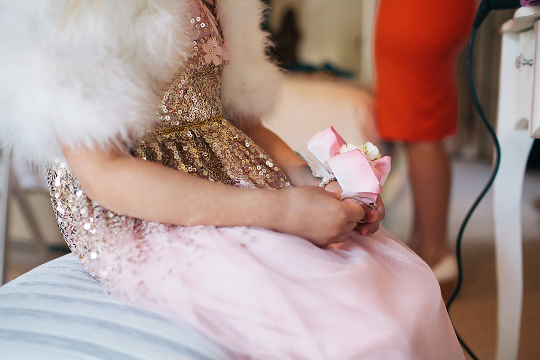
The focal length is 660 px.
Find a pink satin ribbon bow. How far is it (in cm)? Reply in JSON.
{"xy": [350, 166], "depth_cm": 73.8}
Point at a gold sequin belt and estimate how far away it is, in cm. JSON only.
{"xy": [187, 126], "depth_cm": 77.3}
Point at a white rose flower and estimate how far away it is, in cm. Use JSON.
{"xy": [364, 149], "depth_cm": 77.0}
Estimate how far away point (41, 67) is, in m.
0.643
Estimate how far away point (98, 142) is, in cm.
66.1
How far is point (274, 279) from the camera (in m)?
0.639
